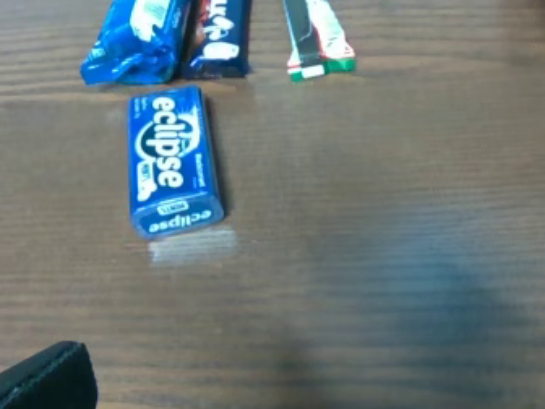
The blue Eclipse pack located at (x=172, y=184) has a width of 0.038 m.
